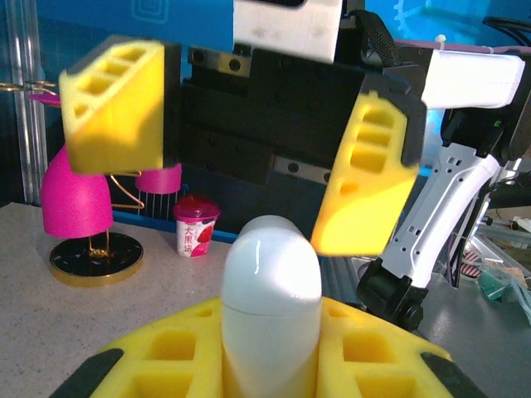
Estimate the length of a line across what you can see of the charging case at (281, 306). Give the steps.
True span ≈ 2.0 cm
Edges: (221, 306), (321, 306)
Apparent span = 321 − 221 = 100 px
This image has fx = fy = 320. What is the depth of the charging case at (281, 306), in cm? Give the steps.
Depth = focal length × true span ÷ apparent span = 320 × 2.0 ÷ 100 = 6.4 cm
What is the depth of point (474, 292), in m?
0.736
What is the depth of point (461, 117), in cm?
42.1
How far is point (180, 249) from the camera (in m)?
0.656
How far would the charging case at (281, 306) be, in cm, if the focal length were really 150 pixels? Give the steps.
Depth = focal length × true span ÷ apparent span = 150 × 2.0 ÷ 100 = 3.0 cm
